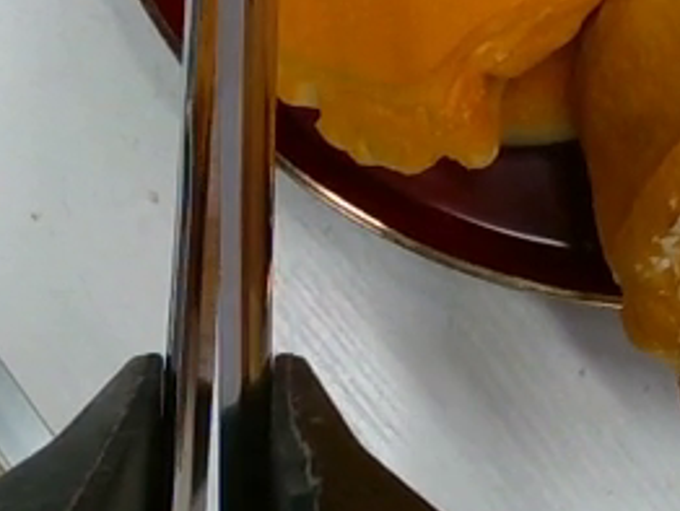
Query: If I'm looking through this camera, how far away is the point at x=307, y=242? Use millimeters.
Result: 282
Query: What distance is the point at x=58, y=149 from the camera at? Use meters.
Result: 0.293
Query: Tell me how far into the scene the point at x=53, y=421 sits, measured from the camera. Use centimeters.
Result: 29.7
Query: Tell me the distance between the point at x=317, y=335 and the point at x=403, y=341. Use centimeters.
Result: 2.4
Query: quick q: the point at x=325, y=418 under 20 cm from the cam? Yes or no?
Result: yes
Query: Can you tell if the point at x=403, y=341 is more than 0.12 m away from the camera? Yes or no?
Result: yes
